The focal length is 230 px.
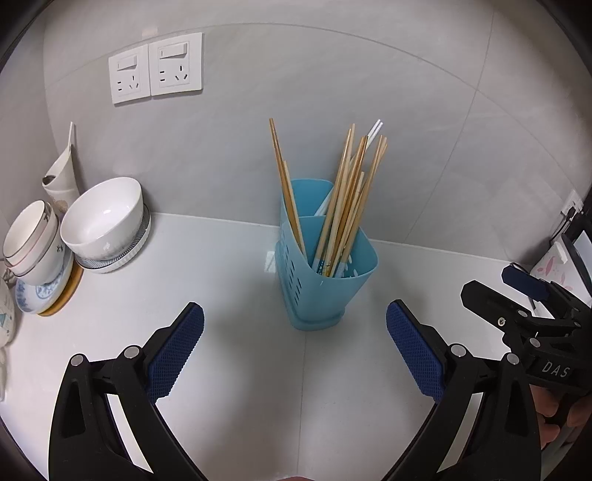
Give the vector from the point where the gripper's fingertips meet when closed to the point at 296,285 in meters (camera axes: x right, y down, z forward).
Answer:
(0.002, 0.014, 0.146)

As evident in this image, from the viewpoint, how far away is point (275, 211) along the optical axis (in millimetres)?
421

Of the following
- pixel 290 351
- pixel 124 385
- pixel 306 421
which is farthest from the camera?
pixel 290 351

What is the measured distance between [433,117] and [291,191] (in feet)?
0.834

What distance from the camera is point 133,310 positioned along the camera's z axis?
11.03 inches

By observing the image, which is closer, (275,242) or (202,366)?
(202,366)

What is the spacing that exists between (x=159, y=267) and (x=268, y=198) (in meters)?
0.229

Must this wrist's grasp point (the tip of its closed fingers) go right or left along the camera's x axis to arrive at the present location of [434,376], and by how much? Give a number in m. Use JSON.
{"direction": "right", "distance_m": 0.050}

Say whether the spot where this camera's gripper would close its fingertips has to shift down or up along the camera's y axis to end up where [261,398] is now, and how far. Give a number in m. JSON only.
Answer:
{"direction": "down", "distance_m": 0.159}

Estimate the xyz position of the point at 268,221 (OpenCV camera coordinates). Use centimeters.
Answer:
(-5.3, -4.7, 44.6)

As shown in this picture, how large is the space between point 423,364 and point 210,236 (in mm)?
394

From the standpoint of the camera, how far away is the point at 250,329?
30.2 cm

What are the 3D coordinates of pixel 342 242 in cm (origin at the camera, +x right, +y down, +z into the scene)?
(5.8, -0.4, 27.5)

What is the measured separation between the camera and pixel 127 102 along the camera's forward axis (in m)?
0.239

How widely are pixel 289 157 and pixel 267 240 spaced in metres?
0.155

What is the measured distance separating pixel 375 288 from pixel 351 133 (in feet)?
0.835

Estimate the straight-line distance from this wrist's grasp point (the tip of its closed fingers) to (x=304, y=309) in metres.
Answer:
0.159

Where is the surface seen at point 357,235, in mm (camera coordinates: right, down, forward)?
(78, -12, 279)

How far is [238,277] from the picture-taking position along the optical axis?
0.353m

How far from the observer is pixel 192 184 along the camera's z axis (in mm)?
376

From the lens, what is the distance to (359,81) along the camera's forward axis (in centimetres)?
23.9

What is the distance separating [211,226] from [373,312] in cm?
33.1

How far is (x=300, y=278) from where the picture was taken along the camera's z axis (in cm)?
25.4

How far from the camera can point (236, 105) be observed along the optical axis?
27.0 centimetres

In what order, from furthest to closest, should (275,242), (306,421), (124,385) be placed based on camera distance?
(275,242)
(306,421)
(124,385)

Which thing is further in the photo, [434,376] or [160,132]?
[160,132]
